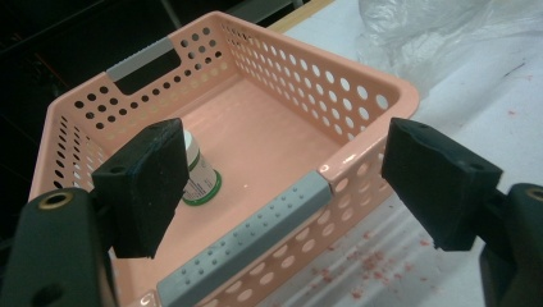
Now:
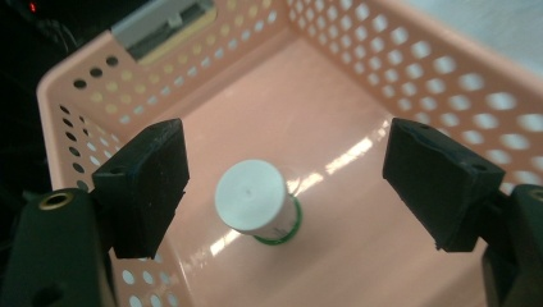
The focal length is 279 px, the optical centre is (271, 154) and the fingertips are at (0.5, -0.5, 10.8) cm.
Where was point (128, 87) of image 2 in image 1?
[114, 110]
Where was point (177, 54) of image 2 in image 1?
[152, 88]
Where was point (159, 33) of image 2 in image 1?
[138, 73]
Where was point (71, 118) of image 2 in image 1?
[67, 130]
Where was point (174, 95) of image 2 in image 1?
[149, 119]
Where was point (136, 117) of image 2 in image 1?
[119, 134]
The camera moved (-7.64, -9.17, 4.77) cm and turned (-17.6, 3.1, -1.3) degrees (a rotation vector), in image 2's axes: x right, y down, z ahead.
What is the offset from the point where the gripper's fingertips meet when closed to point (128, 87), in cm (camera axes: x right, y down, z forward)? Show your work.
Same point in image 1: (114, 110)
Lens distortion: small
Corrected for the turn = (114, 110) rotated by (17.6, -3.1, 1.3) degrees = (77, 7)
Parallax in y = 7 − 87 = -80 px
Pixels from centre = 7 − 154 = -147 px
Depth = (focal length × move down − pixels from centre × move ahead) / parallax = (279 × (-9.17) − (-147) × 4.77) / (-80) = (-2558.43 − (-701.19)) / (-80) = -1857.24 / (-80) = 23.2 cm
Right of the camera = (x − centre x) × depth / focal length = (128 − 271) × 23.2 / 279 = -11.9 cm
Down from the camera = (y − centre y) × depth / focal length = (87 − 154) × 23.2 / 279 = -5.6 cm
From the fingertips = (right, down, depth) − fingertips = (-11.9, -5.6, 23.2) − (0.5, -0.5, 10.8) = (-12.4, -5.1, 12.4) cm
Between the fingers? no
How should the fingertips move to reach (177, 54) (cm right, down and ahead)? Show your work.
Same point in image 1: (152, 88)
Lens distortion: small
Corrected for the turn = (152, 88) rotated by (17.6, -3.1, 1.3) degrees = (118, -20)
Parallax in y = -20 − 54 = -74 px
Pixels from centre = -20 − 154 = -174 px
Depth = (focal length × move down − pixels from centre × move ahead) / parallax = (279 × (-9.17) − (-174) × 4.77) / (-74) = (-2558.43 − (-829.98)) / (-74) = -1728.45 / (-74) = 23.4 cm
Right of the camera = (x − centre x) × depth / focal length = (177 − 271) × 23.4 / 279 = -7.9 cm
Down from the camera = (y − centre y) × depth / focal length = (54 − 154) × 23.4 / 279 = -8.4 cm
From the fingertips = (right, down, depth) − fingertips = (-7.9, -8.4, 23.4) − (0.5, -0.5, 10.8) = (-8.4, -7.9, 12.6) cm
Between the fingers? no
